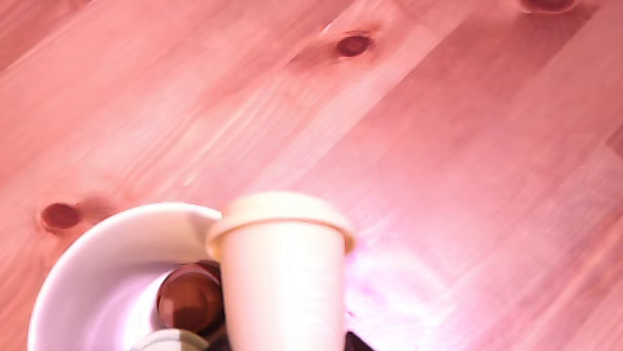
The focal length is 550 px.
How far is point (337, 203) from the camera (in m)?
0.255
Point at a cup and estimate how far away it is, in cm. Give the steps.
Position in the image: (279, 245)
Endpoints: (225, 304), (342, 285)
Size in pixels = √((342 − 225)² + (304 − 285)²) = 119 px
True size ≈ 2.6 cm
Depth = focal length × true size / size in pixels = 550 × 2.6 / 119 = 12.0 cm
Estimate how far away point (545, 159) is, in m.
0.264
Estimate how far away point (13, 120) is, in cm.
25.9
